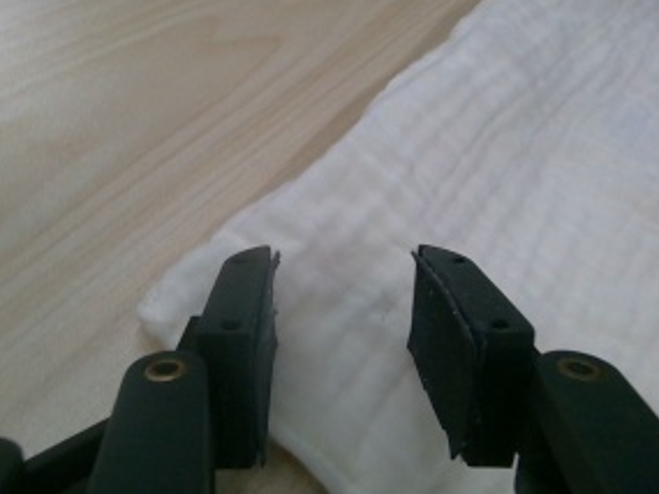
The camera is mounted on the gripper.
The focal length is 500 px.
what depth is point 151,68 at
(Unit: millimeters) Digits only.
158
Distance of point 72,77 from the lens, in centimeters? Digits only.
14.8
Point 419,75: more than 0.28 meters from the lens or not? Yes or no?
no
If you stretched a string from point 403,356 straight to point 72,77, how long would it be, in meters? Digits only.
0.127
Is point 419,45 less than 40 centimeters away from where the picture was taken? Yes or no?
yes
